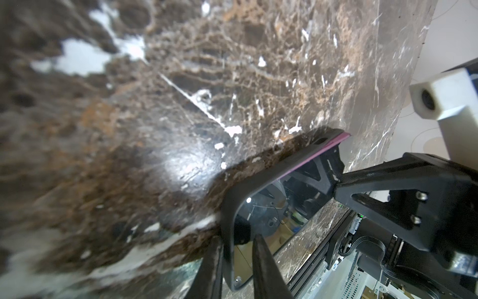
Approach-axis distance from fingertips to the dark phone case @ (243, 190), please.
0.9cm
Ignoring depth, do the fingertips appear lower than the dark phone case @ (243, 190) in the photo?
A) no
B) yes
B
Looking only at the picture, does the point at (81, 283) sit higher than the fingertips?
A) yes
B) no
B
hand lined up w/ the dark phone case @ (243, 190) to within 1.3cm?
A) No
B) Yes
A
